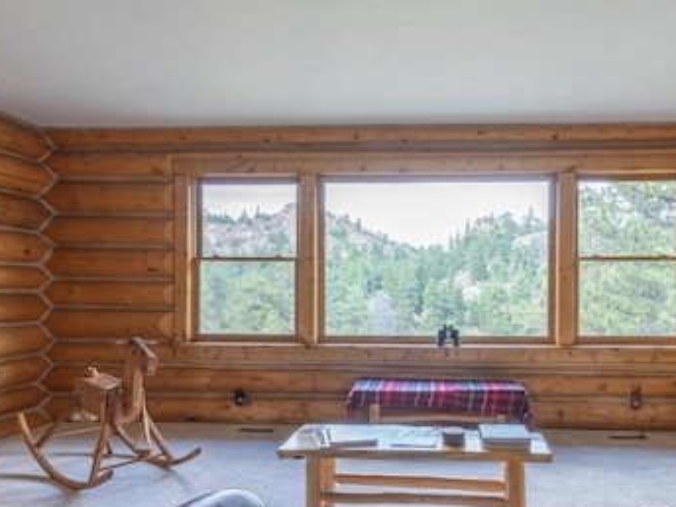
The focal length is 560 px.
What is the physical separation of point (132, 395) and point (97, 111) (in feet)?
7.73

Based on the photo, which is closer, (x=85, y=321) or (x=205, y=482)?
(x=205, y=482)

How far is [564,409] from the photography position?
4.33m

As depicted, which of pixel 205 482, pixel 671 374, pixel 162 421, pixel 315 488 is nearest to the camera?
pixel 315 488

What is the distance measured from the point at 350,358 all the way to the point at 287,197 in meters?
1.51

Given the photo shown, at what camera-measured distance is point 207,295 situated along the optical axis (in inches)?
205

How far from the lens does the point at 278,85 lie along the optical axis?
159 inches

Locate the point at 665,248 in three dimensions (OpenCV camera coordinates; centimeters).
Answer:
(274, -4, 439)

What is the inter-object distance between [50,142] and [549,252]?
438 centimetres

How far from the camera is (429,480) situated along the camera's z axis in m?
2.57

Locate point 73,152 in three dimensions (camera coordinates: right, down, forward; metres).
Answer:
(-2.23, -0.83, 5.35)

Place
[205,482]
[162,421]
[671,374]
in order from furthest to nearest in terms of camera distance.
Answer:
[162,421]
[671,374]
[205,482]

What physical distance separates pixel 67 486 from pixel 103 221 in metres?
2.55

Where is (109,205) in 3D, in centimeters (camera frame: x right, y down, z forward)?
(-194, -38, 526)

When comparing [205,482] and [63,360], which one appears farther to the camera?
[63,360]

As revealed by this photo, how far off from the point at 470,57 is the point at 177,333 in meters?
3.33

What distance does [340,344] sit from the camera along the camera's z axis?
477 cm

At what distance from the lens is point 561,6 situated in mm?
2743

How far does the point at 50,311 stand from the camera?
5.33 meters

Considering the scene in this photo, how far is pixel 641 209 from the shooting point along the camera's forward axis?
4.45m

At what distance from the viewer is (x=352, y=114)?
4597mm

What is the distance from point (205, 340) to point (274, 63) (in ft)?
8.29

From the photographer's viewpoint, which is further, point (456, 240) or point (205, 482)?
point (456, 240)
